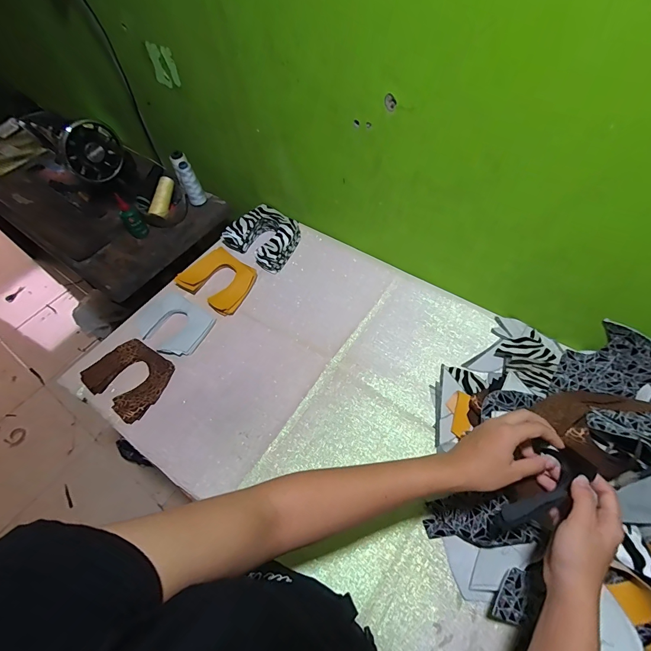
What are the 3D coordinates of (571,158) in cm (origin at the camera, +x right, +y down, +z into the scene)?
(31.1, -21.1, 44.4)

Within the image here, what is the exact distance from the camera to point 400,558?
1.664ft

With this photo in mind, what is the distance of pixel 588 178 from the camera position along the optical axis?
1.464ft

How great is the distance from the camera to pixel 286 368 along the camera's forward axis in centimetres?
68.1

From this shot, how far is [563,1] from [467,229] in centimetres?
31.5

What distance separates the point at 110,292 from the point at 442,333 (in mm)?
758

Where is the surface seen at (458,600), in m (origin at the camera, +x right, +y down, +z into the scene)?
(0.181, 0.374, 0.477)

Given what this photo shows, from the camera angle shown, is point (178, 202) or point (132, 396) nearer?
point (132, 396)

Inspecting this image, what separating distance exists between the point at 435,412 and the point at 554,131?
440 mm

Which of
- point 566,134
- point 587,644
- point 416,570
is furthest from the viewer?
point 416,570

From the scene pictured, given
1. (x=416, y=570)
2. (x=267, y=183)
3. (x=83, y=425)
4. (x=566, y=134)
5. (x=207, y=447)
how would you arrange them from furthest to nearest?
(x=83, y=425) > (x=267, y=183) > (x=207, y=447) > (x=416, y=570) > (x=566, y=134)

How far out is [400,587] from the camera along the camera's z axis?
490mm

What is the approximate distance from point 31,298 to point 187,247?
5.186ft

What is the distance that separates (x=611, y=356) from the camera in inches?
23.08

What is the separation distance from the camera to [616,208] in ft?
1.469

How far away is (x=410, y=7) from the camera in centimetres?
43.8

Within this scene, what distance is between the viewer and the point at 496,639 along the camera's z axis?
17.65 inches

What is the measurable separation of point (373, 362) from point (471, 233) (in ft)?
0.967

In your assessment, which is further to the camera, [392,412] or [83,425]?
[83,425]

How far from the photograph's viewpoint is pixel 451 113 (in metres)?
0.499

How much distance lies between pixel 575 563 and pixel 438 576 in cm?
22.2

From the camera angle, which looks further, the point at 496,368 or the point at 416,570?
the point at 496,368

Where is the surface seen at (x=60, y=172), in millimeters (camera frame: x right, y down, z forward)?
(-815, -471, 1081)
